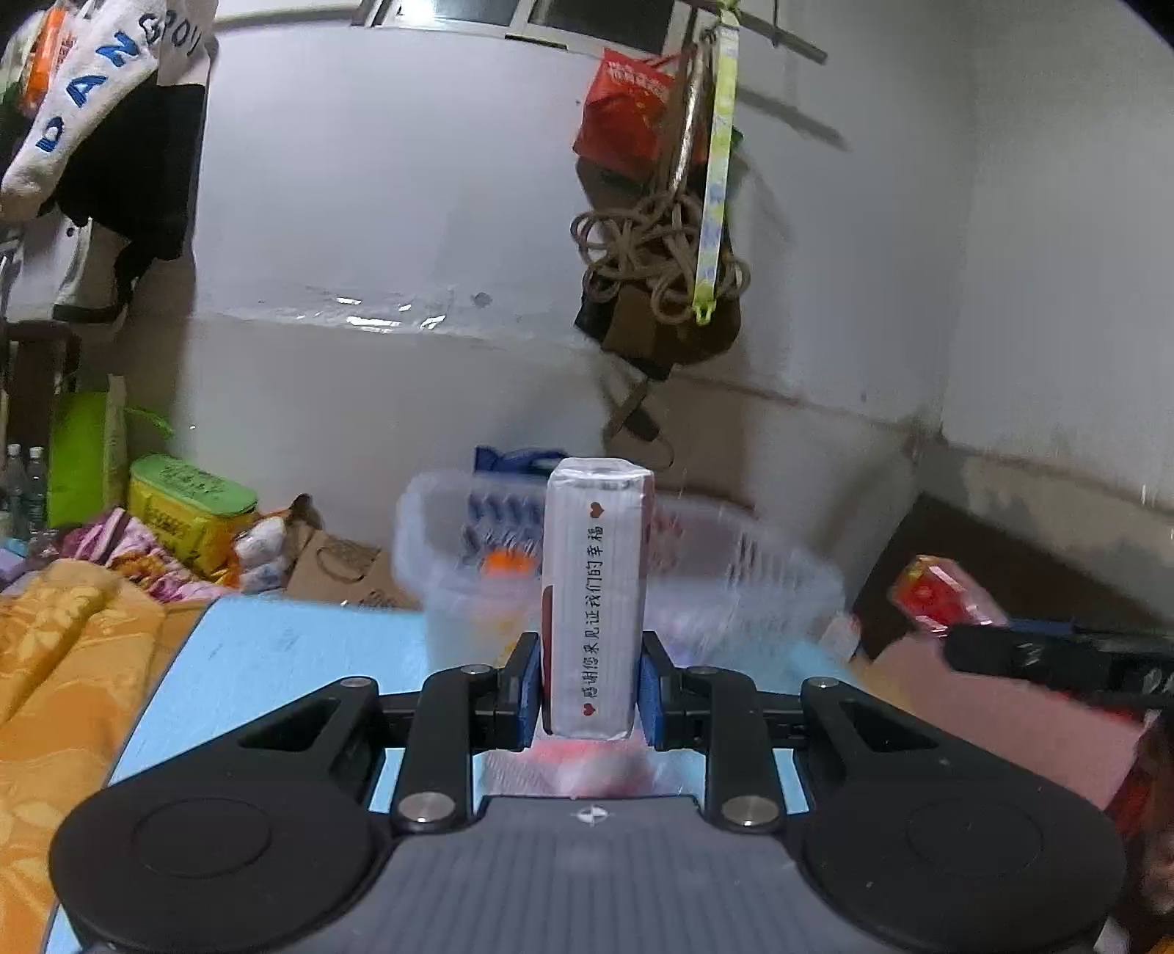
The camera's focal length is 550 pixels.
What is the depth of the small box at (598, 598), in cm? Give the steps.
Physical span ~ 2.3 cm
Edges: (543, 594), (643, 602)
Span in pixels = sqrt((643 - 543)**2 + (602 - 594)**2) = 100 px
Depth = focal length * physical span / span in pixels = 550 * 2.3 / 100 = 12.7 cm
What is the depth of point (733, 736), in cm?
7.9
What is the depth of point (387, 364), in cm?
99.0
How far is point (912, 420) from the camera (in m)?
1.264
